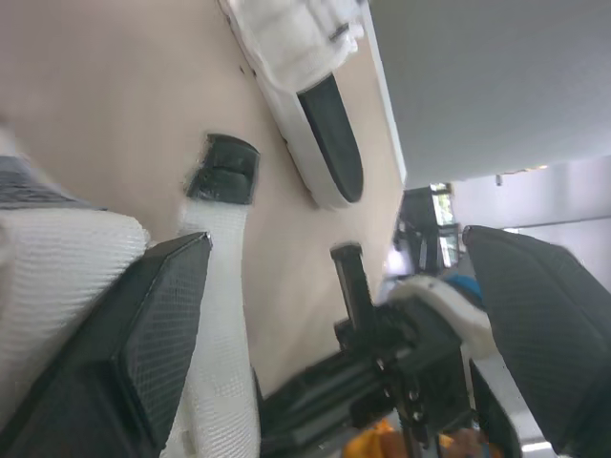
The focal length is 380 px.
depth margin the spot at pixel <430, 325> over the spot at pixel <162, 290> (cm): 11
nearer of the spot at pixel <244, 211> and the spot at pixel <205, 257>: spot at pixel <205, 257>
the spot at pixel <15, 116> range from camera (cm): 11
